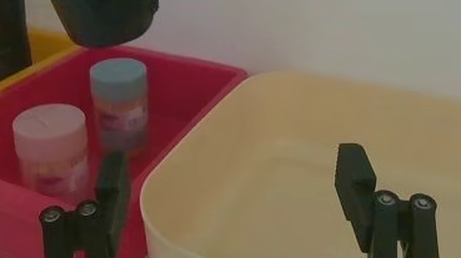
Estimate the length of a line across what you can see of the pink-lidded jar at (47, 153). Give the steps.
True span ≈ 4.5 cm
Edges: (18, 155), (86, 152)
Span in pixels = √((86 - 18)² + (155 - 152)²) = 68 px
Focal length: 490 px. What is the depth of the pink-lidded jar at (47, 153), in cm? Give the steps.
Distance from the camera = focal length · true span / span in pixels = 490 · 4.5 / 68 = 32.4 cm
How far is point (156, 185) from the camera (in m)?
0.303
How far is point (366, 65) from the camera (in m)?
0.420
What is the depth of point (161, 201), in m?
0.313
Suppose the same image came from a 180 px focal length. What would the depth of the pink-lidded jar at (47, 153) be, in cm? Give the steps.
Distance from the camera = focal length · true span / span in pixels = 180 · 4.5 / 68 = 11.9 cm
